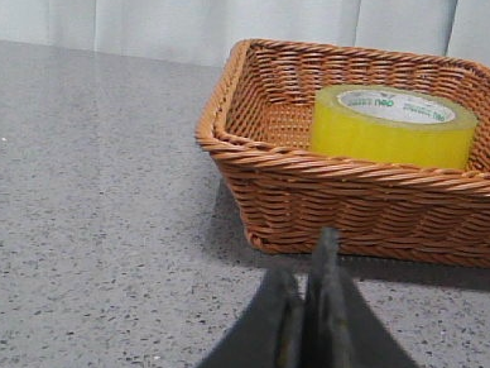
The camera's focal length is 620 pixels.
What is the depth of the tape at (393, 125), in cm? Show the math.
Physical size ≈ 10.4 cm
Edge pixels: (314, 114), (472, 137)
Apparent size = √((472 - 314)² + (137 - 114)²) = 160 px
Depth = focal length × physical size / apparent size = 620 × 10.4 / 160 = 40.3 cm
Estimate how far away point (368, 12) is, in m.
0.75
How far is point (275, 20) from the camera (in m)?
0.75
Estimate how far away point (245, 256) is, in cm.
33.5
